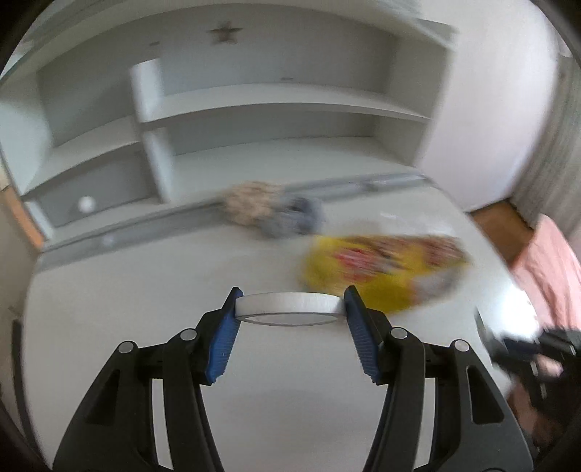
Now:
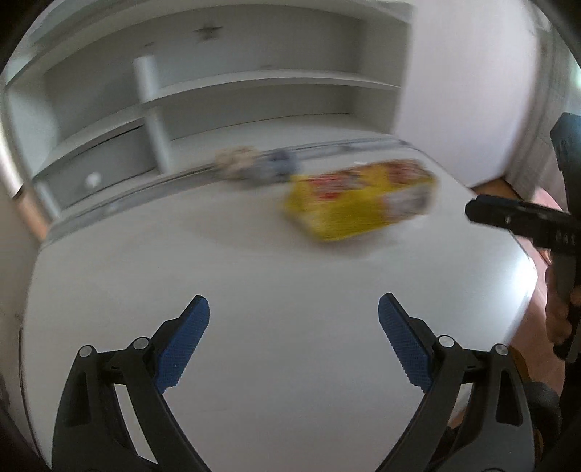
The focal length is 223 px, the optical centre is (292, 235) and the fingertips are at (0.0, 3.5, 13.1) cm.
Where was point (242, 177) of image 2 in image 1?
[256, 225]
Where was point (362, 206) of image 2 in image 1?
[391, 291]
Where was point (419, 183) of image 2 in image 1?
[452, 265]
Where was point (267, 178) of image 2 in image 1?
[285, 231]
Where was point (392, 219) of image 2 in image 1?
[418, 301]
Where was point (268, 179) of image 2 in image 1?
[286, 232]
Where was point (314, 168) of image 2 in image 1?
[337, 219]
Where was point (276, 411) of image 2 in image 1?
out of view
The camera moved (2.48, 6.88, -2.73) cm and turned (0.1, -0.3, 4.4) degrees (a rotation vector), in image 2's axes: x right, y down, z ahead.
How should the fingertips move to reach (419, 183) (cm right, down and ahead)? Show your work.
Same point in image 1: (452, 265)
Lens distortion: too large to triangulate
Estimated depth ≈ 19.6 cm
Right of the camera ≈ 12.9 cm
Down from the camera ≈ -5.2 cm
From the fingertips = (right, down, depth) − fingertips = (12.9, -5.2, 19.6) − (0.0, 3.5, 13.1) = (12.9, -8.7, 6.5) cm
Is that point where the fingertips would close? no
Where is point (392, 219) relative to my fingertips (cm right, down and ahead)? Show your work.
Same point in image 1: (418, 301)
Lens distortion: too large to triangulate
Estimated depth ≈ 20.4 cm
Right of the camera ≈ 9.9 cm
Down from the camera ≈ -1.6 cm
From the fingertips = (right, down, depth) − fingertips = (9.9, -1.6, 20.4) − (0.0, 3.5, 13.1) = (9.9, -5.1, 7.3) cm
Is that point where the fingertips would close? no
